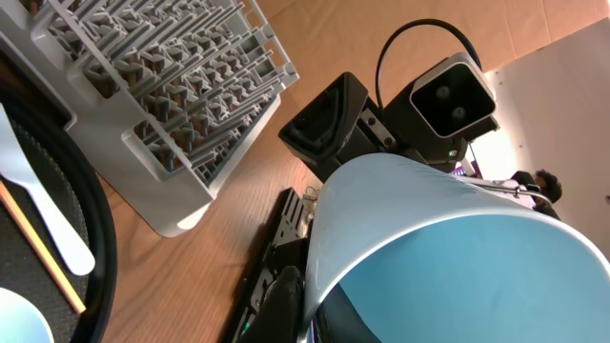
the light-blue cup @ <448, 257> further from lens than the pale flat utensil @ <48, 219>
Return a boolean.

False

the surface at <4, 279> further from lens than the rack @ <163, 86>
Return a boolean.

False

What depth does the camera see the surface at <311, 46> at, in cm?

Roughly 85.5 cm from the viewpoint.

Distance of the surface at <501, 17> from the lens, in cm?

75.4 cm or so.

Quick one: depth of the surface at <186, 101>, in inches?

Roughly 18.9 in from the viewpoint.

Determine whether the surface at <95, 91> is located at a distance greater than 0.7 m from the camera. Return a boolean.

False

